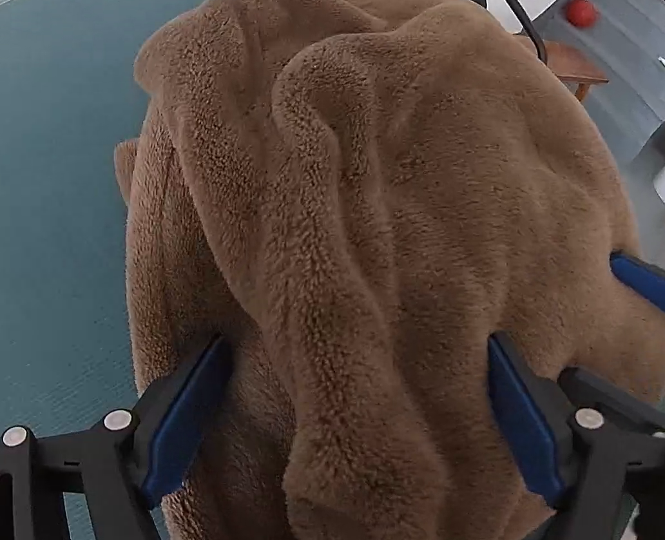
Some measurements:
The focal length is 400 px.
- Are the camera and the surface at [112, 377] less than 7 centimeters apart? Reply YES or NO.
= NO
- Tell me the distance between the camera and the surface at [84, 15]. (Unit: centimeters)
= 22.7
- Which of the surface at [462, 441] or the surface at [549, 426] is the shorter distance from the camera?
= surface at [549, 426]
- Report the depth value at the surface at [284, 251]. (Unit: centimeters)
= 8.6
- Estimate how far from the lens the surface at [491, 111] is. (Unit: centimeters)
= 12.5
